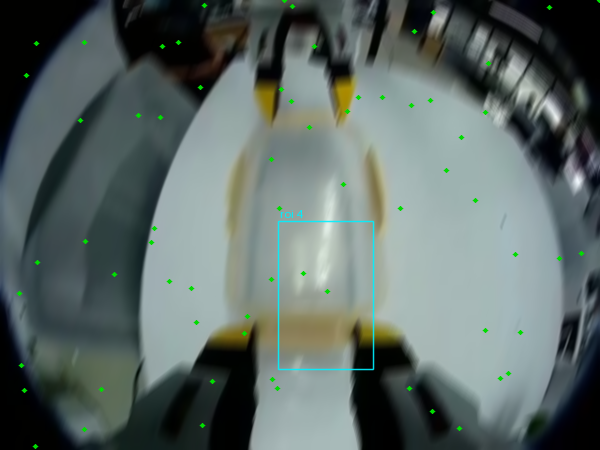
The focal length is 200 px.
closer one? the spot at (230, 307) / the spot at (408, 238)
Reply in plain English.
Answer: Measured from the camera, the closer of the spot at (230, 307) and the spot at (408, 238) is the spot at (230, 307).
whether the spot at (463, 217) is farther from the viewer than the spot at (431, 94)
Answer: Nope
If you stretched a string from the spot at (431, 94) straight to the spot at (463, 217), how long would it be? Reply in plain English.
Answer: The spot at (431, 94) and the spot at (463, 217) sit about 39.5 cm from each other.
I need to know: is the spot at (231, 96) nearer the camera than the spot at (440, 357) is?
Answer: Nope
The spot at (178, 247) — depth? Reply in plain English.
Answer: The image puts the spot at (178, 247) at a depth of 20.4 cm.
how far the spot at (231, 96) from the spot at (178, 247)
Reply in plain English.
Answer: Going straight from the spot at (231, 96) to the spot at (178, 247) covers 29.7 cm.
